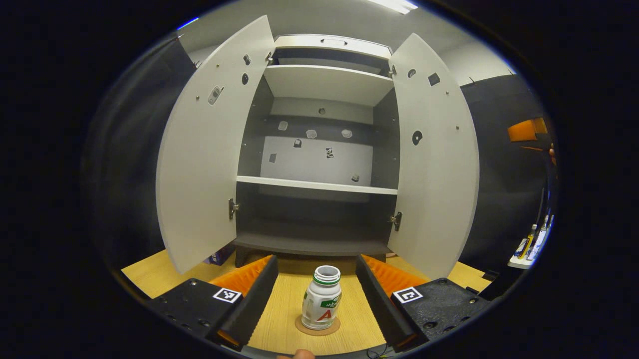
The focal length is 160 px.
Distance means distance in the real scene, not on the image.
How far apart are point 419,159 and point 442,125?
0.12 metres

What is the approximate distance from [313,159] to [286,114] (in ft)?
0.91

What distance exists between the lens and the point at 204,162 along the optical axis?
24.6cm

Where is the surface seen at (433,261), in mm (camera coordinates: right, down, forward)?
(237, 188, 226)

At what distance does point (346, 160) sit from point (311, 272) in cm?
53.5

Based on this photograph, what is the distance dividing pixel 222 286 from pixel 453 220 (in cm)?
34.2

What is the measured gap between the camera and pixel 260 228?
48.5 cm

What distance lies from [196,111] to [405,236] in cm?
54.7

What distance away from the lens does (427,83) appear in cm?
25.2

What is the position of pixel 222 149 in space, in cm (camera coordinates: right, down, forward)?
(-21.7, -8.0, 30.8)

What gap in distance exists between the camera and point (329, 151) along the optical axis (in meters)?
0.69

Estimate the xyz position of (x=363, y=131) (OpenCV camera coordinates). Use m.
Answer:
(0.208, -0.265, 0.696)

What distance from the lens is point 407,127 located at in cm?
38.2

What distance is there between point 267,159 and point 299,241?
428mm

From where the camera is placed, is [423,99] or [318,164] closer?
[423,99]

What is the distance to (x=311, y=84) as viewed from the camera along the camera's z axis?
21.21 inches

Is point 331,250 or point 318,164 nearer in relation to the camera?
point 331,250

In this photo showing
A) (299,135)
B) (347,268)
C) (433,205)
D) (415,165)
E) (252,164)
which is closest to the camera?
(433,205)

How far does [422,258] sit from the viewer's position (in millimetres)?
262

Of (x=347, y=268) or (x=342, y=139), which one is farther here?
(x=342, y=139)

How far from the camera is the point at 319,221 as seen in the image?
2.124 feet

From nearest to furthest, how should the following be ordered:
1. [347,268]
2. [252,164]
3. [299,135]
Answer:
[347,268] → [252,164] → [299,135]

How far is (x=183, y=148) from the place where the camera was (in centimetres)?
17.9
